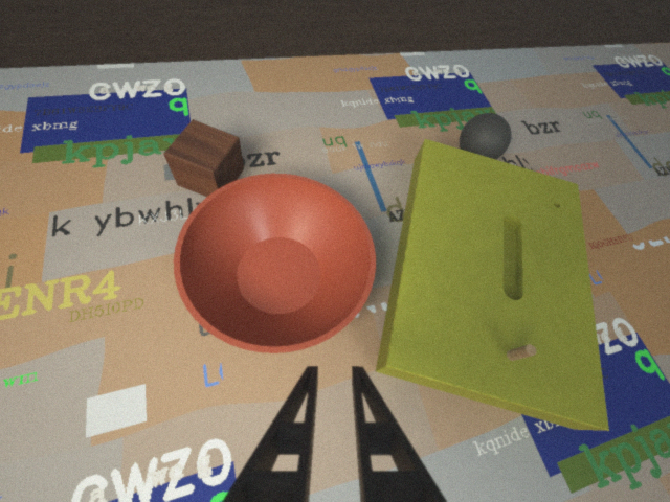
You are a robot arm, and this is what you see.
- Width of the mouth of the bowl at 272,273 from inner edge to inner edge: 10.6 cm
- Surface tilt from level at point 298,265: 0°
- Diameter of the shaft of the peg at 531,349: 0.6 cm
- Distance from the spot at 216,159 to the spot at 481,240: 18.2 cm
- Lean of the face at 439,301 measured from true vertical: 90°
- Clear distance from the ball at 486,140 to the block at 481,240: 0.5 cm
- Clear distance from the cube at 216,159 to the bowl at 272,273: 1.3 cm
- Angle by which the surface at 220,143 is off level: 0°
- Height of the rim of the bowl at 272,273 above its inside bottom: 3.2 cm
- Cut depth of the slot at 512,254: 0.8 cm
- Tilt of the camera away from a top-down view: 28°
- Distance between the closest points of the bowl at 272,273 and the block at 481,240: 2.0 cm
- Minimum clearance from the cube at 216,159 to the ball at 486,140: 17.7 cm
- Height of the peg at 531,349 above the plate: 1.8 cm
